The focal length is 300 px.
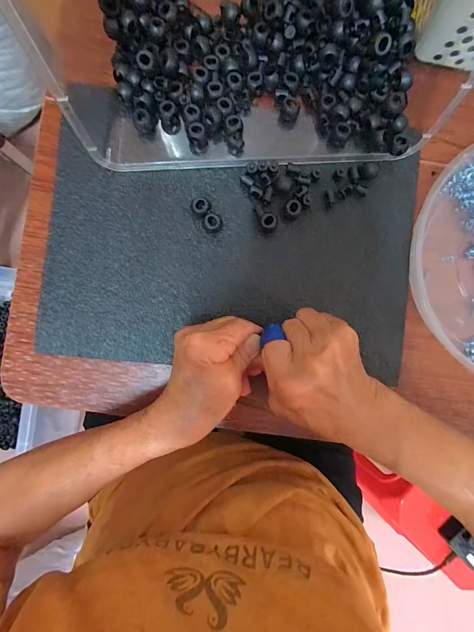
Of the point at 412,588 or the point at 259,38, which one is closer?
the point at 259,38

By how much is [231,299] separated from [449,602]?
2.435ft

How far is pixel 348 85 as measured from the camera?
27.3 centimetres

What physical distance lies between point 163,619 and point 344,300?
27.2 cm

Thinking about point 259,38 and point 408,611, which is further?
point 408,611

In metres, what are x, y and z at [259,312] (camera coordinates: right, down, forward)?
(0.021, -0.003, 0.283)

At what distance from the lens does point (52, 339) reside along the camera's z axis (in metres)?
0.272

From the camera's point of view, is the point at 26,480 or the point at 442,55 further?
the point at 442,55

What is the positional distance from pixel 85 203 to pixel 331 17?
0.872 feet

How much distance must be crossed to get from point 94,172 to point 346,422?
0.989ft

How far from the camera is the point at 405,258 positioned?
0.941 feet

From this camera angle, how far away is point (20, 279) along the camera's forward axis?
28.5 centimetres

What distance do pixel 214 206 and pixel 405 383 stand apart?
25.0 cm

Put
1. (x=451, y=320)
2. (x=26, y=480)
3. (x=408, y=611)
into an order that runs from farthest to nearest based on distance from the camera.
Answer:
(x=408, y=611)
(x=451, y=320)
(x=26, y=480)

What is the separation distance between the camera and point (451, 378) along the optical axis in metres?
0.304

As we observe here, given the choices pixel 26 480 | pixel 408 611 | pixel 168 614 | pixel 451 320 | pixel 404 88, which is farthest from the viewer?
pixel 408 611

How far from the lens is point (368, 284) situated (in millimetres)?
286

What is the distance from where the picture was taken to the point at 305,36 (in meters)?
0.264

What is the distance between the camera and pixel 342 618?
0.191 meters

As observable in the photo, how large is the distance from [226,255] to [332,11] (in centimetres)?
22.1

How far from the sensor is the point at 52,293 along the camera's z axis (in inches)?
10.69

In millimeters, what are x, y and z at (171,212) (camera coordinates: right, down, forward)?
(-61, -97, 282)

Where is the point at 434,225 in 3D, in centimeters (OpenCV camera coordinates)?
(19.5, -8.9, 29.7)
